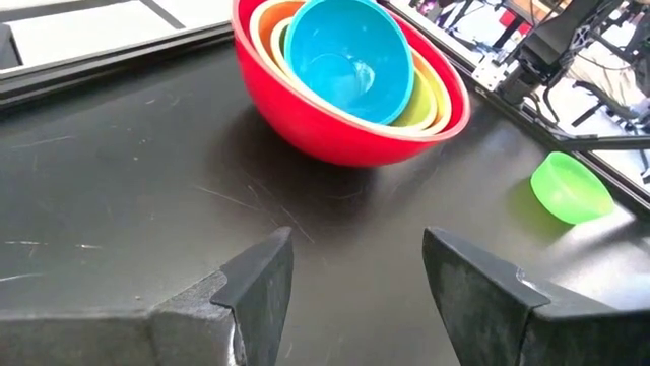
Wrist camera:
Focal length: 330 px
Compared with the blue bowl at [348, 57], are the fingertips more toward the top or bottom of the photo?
bottom
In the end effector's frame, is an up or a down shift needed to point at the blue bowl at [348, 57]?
up
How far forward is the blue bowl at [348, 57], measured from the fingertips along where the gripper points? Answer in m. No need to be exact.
approx. 0.33 metres
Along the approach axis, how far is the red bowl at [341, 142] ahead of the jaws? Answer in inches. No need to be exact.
approx. 7 inches
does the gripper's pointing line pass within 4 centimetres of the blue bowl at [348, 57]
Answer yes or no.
no
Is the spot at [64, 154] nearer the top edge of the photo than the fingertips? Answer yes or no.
yes
